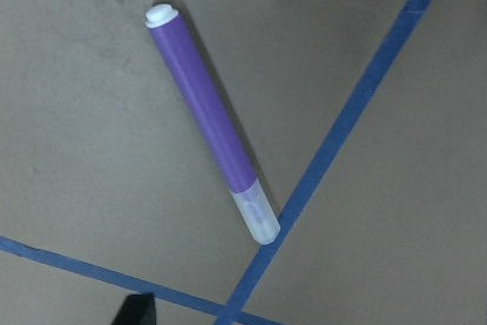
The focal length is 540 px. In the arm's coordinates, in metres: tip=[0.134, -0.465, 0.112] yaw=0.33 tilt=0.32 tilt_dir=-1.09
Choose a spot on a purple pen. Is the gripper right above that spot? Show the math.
Purple pen: pixel (168, 28)
Going straight down, the gripper lands at: (289, 123)
Error right in the image ≈ -0.052 m
Error up in the image ≈ 0.054 m
Image right, in the arm's axes = (cos(yaw), sin(yaw)) = (cos(0.33), sin(0.33)) = (0.946, 0.324)
Image up, in the arm's axes = (-sin(yaw), cos(yaw)) = (-0.324, 0.946)
Move = error right × image right + error up × image up = -0.052 × (0.946, 0.324) + 0.054 × (-0.324, 0.946) = (-0.067, 0.034) m
New position = tip + move = (0.134, -0.465) + (-0.067, 0.034) = (0.067, -0.431) m
Length of the move = √((-0.067)² + 0.034²) = 0.075 m
Lined up (within 0.02 m)? 0.075 ≥ 0.02, so no
